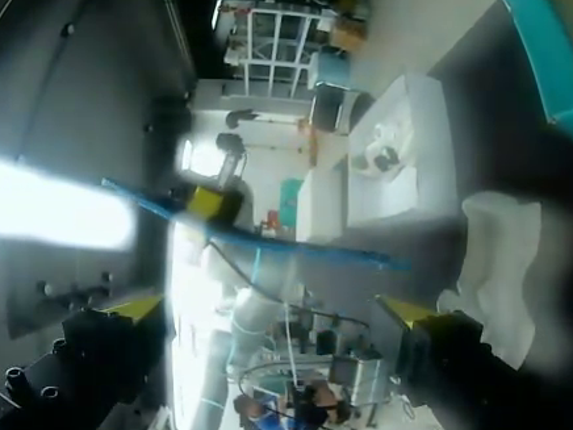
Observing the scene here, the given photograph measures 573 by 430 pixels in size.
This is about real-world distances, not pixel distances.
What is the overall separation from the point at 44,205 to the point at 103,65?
2494 millimetres

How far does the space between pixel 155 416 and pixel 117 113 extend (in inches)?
219.44

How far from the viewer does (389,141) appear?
0.595 meters

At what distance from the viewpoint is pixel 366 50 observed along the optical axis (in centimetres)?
271.3

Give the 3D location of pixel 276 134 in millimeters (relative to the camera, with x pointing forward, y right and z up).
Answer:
(4850, -174, 1438)

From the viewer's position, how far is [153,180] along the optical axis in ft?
14.771

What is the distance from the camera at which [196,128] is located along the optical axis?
186.36 inches

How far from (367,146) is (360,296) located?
508 millimetres

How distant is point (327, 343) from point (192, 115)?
442.0cm

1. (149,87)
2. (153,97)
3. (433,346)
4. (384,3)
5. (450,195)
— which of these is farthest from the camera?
(153,97)

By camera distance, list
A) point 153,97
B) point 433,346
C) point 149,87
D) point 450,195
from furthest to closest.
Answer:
1. point 153,97
2. point 149,87
3. point 450,195
4. point 433,346

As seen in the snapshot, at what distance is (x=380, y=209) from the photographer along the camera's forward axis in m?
0.800

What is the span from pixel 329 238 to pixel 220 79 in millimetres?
4759

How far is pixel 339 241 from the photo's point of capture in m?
1.202

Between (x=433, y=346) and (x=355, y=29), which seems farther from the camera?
(x=355, y=29)

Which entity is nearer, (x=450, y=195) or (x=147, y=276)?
(x=450, y=195)

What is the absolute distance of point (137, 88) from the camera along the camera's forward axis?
12.102 feet

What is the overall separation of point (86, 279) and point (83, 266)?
20.3 centimetres

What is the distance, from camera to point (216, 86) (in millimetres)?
4825

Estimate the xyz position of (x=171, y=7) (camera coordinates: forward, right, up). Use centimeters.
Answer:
(275.4, -155.3, 280.6)

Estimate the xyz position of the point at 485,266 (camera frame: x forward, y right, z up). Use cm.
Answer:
(27.4, 24.5, -6.7)

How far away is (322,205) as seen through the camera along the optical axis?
3.954 ft

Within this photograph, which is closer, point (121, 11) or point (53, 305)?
point (53, 305)
